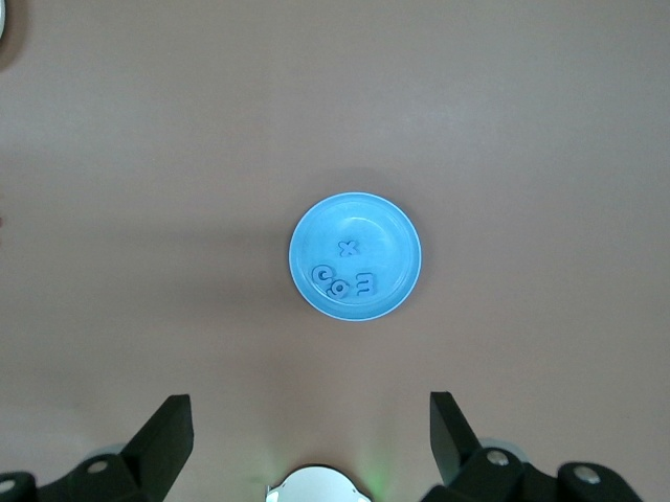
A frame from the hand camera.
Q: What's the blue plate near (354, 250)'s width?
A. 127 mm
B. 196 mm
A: B. 196 mm
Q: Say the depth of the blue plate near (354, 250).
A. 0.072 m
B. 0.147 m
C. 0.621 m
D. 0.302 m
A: C. 0.621 m
